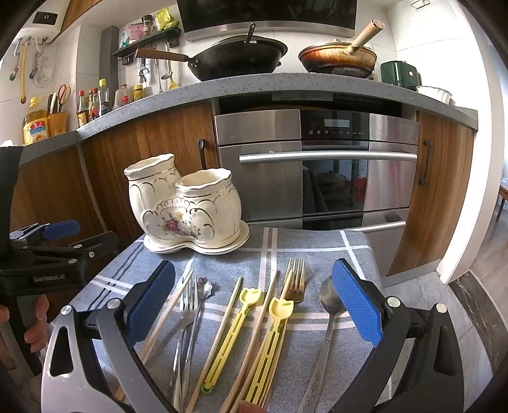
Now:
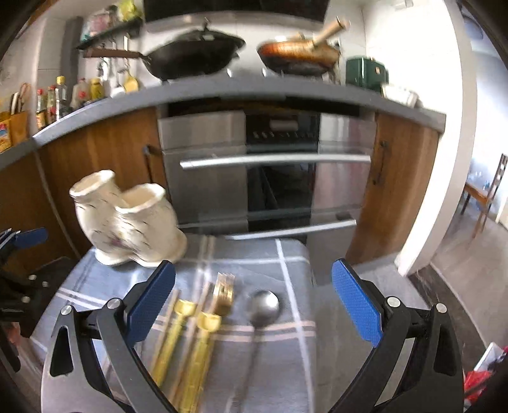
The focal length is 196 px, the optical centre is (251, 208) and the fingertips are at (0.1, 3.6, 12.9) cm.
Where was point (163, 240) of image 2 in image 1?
[228, 224]
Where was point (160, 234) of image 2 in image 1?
[225, 217]
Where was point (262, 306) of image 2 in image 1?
[335, 292]
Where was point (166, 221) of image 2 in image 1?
[232, 203]
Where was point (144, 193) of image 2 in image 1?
[207, 176]
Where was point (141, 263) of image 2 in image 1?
[199, 250]
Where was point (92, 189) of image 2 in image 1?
[151, 166]
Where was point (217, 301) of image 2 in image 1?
[289, 287]
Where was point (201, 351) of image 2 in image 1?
[271, 341]
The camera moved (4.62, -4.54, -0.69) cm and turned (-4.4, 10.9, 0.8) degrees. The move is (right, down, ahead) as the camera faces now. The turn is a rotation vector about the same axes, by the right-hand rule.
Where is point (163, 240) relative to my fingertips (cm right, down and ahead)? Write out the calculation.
Match in image 1: (228, 224)
Lens distortion: too large to triangulate
Depth by eye ≈ 26.2 cm
Right of the camera ≈ -12.7 cm
Down from the camera ≈ 4.6 cm
From the fingertips = (right, down, depth) − fingertips = (-12.7, 4.6, 26.2) − (0.1, 3.6, 12.9) = (-12.8, 1.0, 13.3) cm
If I closed now, would that point be between the fingertips? no
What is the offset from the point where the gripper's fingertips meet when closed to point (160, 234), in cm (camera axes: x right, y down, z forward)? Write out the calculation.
Match in image 1: (225, 217)
Lens distortion: too large to triangulate
Depth by eye ≈ 25.5 cm
Right of the camera ≈ -12.9 cm
Down from the camera ≈ 3.7 cm
From the fingertips = (right, down, depth) − fingertips = (-12.9, 3.7, 25.5) − (0.1, 3.6, 12.9) = (-13.0, 0.1, 12.6) cm
If I closed now, would that point be between the fingertips? no
